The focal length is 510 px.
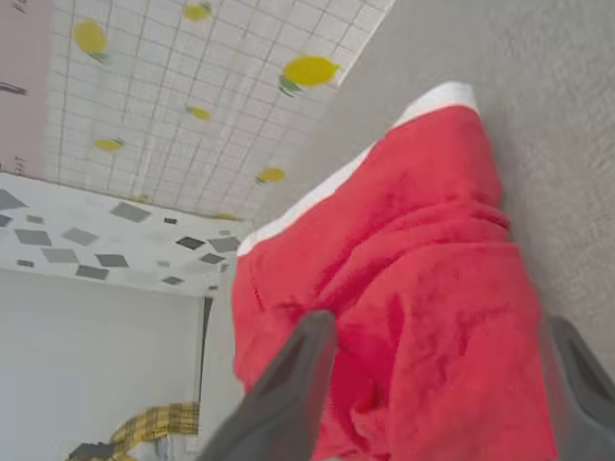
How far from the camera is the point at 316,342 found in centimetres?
9.8

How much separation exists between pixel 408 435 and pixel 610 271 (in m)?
0.083

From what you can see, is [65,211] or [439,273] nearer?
[439,273]

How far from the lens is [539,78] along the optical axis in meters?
0.199

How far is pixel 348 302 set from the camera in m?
0.198

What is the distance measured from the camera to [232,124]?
1170 millimetres

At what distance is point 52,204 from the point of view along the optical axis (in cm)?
142.6

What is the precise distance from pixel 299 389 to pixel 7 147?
4.328 feet

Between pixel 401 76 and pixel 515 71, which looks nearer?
pixel 515 71

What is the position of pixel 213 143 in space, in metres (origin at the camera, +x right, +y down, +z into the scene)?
(-0.196, -0.189, 1.225)

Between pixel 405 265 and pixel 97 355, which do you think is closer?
pixel 405 265

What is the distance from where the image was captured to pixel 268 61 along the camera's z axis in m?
1.026

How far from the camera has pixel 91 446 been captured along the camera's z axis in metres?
1.573

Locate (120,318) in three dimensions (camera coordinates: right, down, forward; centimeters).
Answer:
(-71.0, 34.9, 216.9)

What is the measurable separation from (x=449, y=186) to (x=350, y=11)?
2.696 ft

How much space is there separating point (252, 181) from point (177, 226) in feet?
0.960

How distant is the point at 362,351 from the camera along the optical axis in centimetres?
18.4

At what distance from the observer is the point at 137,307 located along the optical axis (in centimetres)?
220.9

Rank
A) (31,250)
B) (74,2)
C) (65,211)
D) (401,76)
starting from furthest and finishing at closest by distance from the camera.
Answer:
(31,250)
(65,211)
(74,2)
(401,76)

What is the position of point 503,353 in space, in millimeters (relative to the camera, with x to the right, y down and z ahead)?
(58, 37, 145)

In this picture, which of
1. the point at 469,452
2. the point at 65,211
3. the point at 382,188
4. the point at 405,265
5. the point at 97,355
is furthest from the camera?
the point at 97,355

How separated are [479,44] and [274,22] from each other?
30.14 inches

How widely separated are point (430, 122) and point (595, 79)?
61mm
